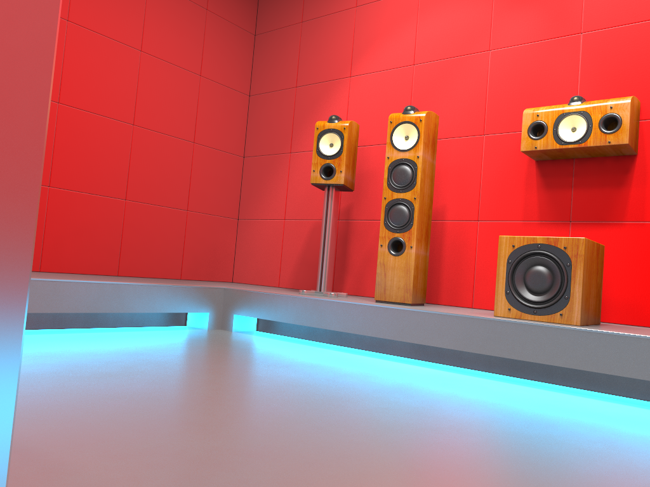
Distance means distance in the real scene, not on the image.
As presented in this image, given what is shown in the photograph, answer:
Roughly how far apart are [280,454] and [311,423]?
260mm

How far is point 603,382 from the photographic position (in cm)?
221

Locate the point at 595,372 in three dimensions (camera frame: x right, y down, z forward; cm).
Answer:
(107, 51, 223)

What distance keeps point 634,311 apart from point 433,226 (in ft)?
3.83

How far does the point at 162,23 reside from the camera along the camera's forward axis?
12.7 feet

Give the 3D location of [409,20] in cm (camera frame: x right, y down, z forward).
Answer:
(55, -144, 364)

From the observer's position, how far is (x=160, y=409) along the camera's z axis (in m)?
1.41

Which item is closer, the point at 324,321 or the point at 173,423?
the point at 173,423

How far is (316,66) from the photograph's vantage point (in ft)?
13.5

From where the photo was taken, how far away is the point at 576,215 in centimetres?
289

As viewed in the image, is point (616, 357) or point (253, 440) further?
point (616, 357)

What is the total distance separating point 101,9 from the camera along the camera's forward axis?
351 centimetres

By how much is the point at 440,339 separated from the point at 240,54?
9.82 feet

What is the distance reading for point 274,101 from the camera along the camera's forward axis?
4.34 meters

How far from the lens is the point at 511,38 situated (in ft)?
10.5

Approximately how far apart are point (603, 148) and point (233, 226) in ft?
8.88

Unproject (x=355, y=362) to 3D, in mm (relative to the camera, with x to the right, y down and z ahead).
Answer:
(135, 522, 2471)

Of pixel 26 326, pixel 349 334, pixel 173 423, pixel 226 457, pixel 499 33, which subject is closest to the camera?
pixel 226 457

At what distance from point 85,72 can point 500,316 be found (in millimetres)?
2796

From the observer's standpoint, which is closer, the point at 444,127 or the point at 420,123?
the point at 420,123

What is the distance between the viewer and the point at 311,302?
9.52 ft

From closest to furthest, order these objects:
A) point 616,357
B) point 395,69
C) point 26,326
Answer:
1. point 616,357
2. point 26,326
3. point 395,69

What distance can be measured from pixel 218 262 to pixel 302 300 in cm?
155
